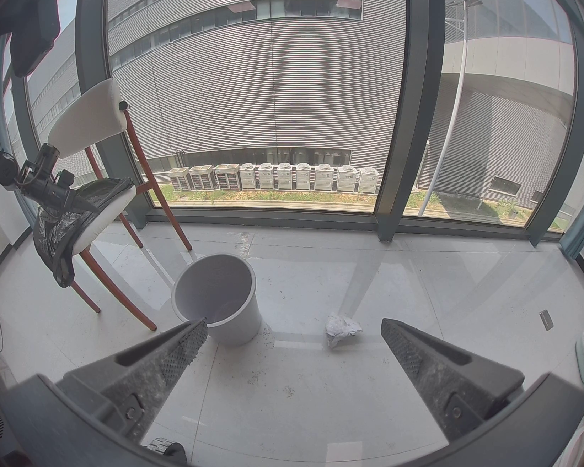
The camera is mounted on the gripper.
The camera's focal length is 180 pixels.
Point (414, 321) is how far from the camera in millimeters? Roughly is fine. 548 millimetres
How far does the camera sit from point (369, 89) in millimeters? Roughly is fine. 572 millimetres
For my depth test, please say which of point (360, 145) and point (160, 229) is the farther object. point (160, 229)
Tell me the distance from the viewpoint to point (412, 91). In millimeters, please. Roughly is fine. 471 millimetres
Is point (151, 139) in front of point (270, 304), as seen from the camera? (Y/N) N
What's the spatial distance between point (369, 89) and point (160, 229) in millimeters? Roughly is fine. 1262 millimetres
How much distance lies between point (412, 91) and point (151, 139), point to point in millimeters? Roughly is fine. 1191 millimetres
